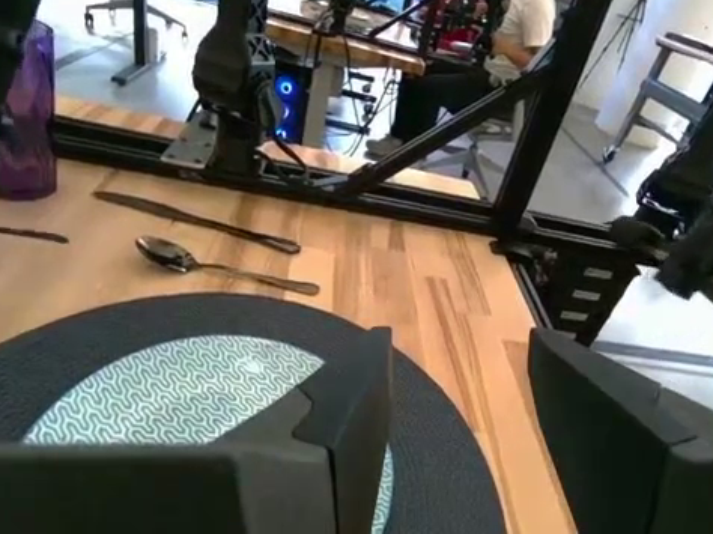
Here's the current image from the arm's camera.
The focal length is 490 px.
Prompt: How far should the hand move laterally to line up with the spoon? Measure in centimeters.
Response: Looks like 25.7 cm left.

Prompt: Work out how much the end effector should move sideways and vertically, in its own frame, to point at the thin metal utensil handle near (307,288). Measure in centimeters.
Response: Move 12.9 cm left and 13.2 cm down.

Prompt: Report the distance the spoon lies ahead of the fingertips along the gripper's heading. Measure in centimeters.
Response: It's 34.0 cm.

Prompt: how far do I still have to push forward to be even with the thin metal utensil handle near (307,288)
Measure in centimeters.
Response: Estimated 36.0 cm.

